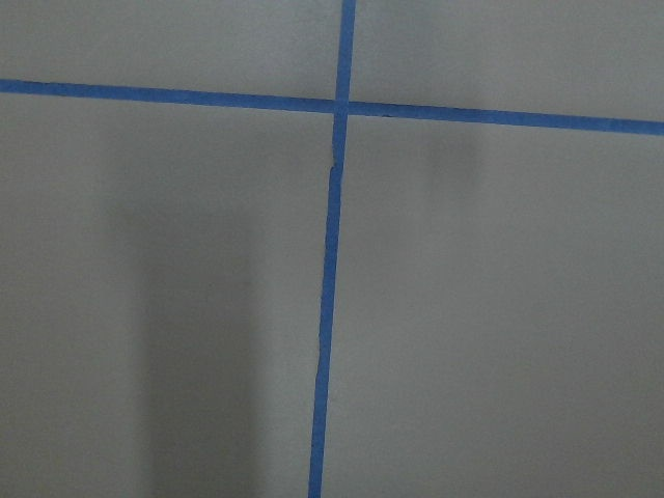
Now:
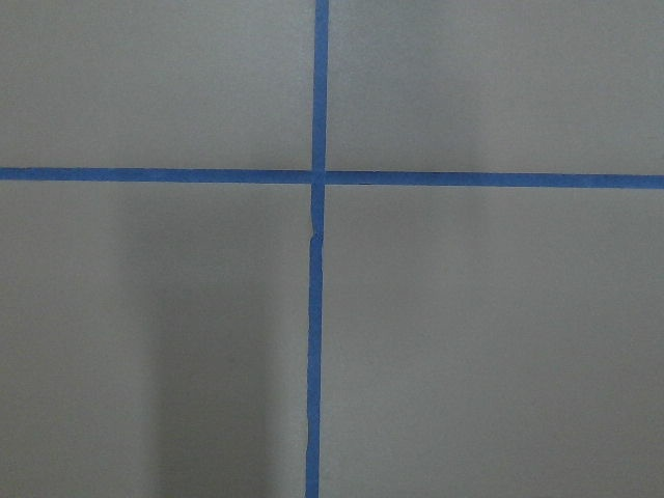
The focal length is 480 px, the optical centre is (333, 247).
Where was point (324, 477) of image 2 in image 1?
[332, 399]
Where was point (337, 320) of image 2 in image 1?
[353, 249]
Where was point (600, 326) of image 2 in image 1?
[604, 266]
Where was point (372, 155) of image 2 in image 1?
[396, 87]
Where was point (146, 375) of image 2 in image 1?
[163, 294]
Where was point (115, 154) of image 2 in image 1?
[139, 72]
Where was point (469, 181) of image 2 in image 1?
[489, 118]
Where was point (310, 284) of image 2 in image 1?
[328, 213]
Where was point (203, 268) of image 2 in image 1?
[223, 191]
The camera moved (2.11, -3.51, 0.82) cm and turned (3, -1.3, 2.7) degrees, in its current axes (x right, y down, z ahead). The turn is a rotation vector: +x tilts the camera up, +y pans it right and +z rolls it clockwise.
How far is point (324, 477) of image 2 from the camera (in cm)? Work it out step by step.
In image 1: (332, 399)
Lens distortion: small
With the camera's turn undone = (332, 399) rotated by (-3, 1.3, -2.7) degrees = (351, 427)
Disparity in y = 427 − 477 = -50 px
Pixels from centre = 427 − 247 = 180 px
Depth = (focal length × move down − pixels from centre × move ahead) ÷ disparity = (480 × (-3.51) − 180 × 0.82) ÷ (-50) = (-1684.8 − 147.6) ÷ (-50) = -1832.4 ÷ (-50) = 36.6 cm
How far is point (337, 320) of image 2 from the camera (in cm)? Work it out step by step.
In image 1: (353, 249)
Lens distortion: small
With the camera's turn undone = (353, 249) rotated by (-3, 1.3, -2.7) degrees = (365, 273)
Disparity in y = 273 − 320 = -47 px
Pixels from centre = 273 − 247 = 26 px
Depth = (focal length × move down − pixels from centre × move ahead) ÷ disparity = (480 × (-3.51) − 26 × 0.82) ÷ (-47) = (-1684.8 − 21.32) ÷ (-47) = -1706.12 ÷ (-47) = 36.3 cm
